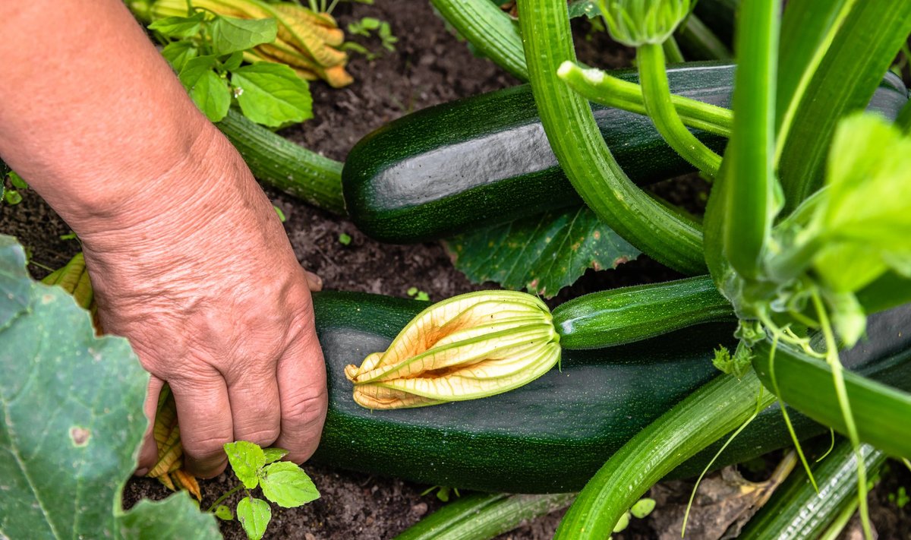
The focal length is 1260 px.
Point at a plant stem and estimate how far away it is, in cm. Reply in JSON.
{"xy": [635, 100], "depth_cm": 43.4}
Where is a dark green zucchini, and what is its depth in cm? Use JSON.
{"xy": [497, 159], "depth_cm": 55.9}
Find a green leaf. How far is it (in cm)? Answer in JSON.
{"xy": [539, 250], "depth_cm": 60.0}
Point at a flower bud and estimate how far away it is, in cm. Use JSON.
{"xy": [460, 353], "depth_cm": 48.6}
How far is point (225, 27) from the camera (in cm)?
56.1
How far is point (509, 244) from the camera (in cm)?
60.7
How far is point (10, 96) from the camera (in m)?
0.41
